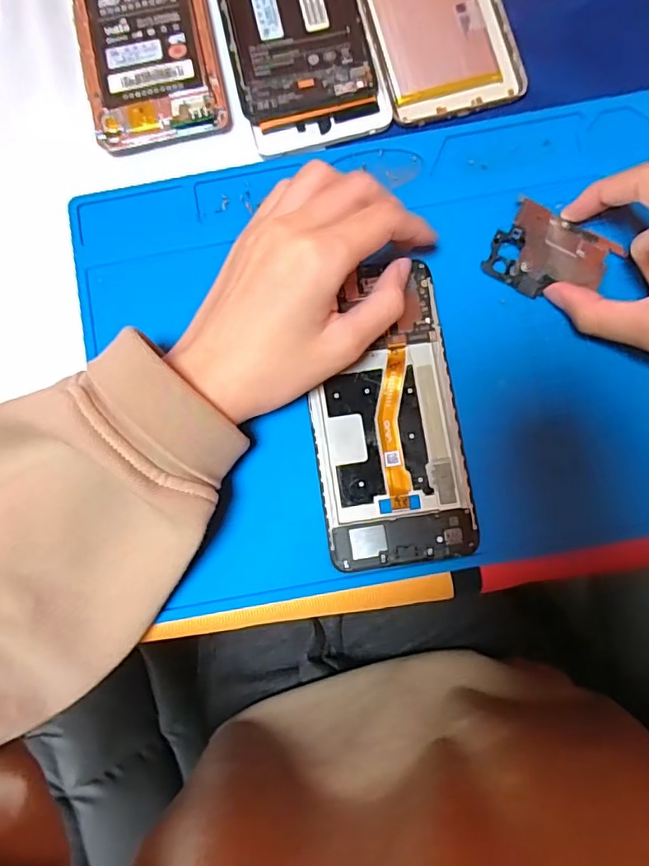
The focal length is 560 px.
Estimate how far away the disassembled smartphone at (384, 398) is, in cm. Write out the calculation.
Edges: (414, 261), (462, 557)
Physical size across the line of sight ≈ 14.8 cm
Size in pixels = √((462 − 414)² + (557 − 261)²) = 300 px
Distance = focal length × physical size / size in pixels = 560 × 14.8 / 300 = 27.6 cm
